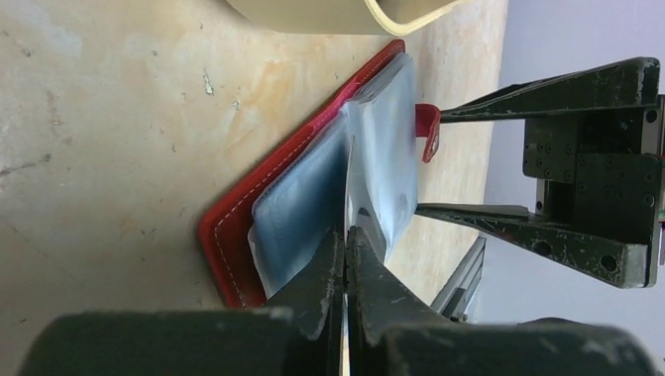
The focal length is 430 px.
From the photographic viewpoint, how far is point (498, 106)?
0.23 m

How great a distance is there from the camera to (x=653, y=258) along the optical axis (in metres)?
0.19

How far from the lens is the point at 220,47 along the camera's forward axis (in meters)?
0.11

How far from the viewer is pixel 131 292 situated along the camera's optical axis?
9.9cm

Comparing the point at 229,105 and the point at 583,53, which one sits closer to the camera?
the point at 229,105

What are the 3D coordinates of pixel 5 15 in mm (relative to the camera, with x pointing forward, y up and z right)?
(69, 28, -53)

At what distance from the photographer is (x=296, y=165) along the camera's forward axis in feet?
0.47

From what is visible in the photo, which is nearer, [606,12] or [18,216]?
[18,216]

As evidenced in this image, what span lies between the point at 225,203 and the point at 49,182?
1.86 inches

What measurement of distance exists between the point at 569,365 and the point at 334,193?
0.445 feet

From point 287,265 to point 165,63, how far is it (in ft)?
0.24

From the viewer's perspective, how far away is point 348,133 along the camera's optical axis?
0.556 feet

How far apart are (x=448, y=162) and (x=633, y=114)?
0.19 meters

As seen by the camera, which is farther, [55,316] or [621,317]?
[621,317]

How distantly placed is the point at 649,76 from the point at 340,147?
0.14 metres

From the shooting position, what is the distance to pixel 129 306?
3.90 inches

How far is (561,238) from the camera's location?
21.3 cm

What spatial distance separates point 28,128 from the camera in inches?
2.94

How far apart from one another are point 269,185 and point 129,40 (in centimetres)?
5.8

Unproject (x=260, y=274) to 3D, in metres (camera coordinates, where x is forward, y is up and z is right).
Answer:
(0.134, -0.027, -0.022)

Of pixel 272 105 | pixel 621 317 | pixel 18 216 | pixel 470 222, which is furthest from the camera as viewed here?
pixel 621 317

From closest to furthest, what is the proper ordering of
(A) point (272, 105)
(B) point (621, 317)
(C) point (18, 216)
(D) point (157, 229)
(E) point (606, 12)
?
(C) point (18, 216) → (D) point (157, 229) → (A) point (272, 105) → (E) point (606, 12) → (B) point (621, 317)

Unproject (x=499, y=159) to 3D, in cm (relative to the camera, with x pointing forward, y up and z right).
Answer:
(69.1, 4.6, 27.5)
